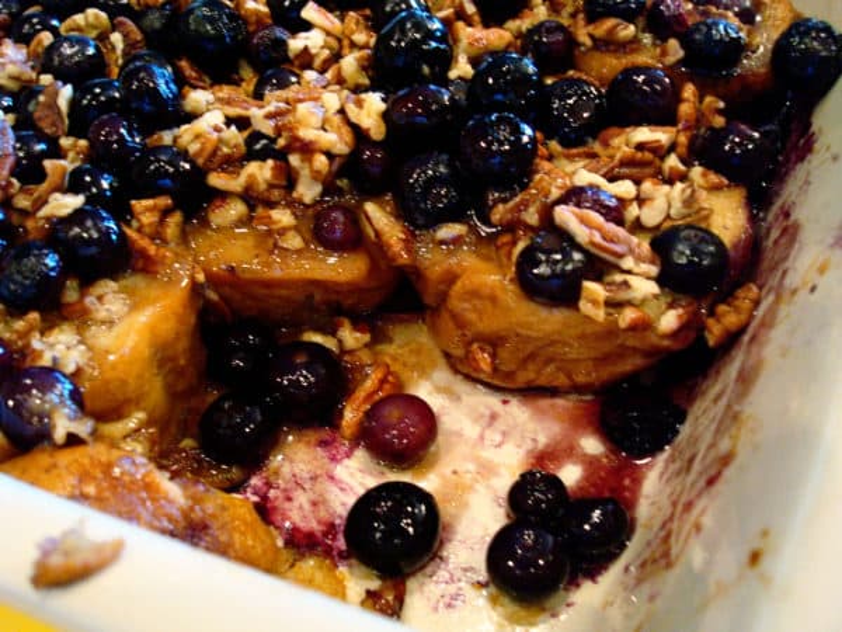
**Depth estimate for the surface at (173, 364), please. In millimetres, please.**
211 mm

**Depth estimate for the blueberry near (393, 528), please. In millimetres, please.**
200 mm

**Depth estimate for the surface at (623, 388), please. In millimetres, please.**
222 mm

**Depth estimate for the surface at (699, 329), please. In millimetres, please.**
212 mm

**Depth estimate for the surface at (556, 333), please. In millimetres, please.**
213 mm

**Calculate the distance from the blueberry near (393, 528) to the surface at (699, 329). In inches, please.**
2.2 in

